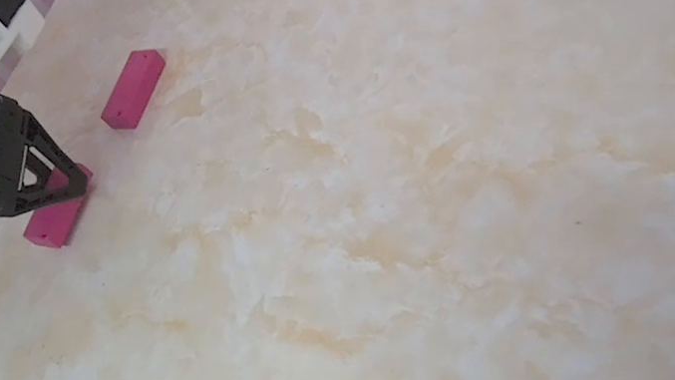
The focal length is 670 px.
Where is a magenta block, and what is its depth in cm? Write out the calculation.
Position in the image: (140, 75)
Opposite edges: (115, 128), (152, 50)
Apparent span = √((152 - 115)² + (128 - 50)²) = 86 px
True span ≈ 6.5 cm
Depth = focal length × true span / apparent span = 670 × 6.5 / 86 = 50.6 cm
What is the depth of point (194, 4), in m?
0.556
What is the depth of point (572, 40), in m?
0.356
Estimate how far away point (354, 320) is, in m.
0.349
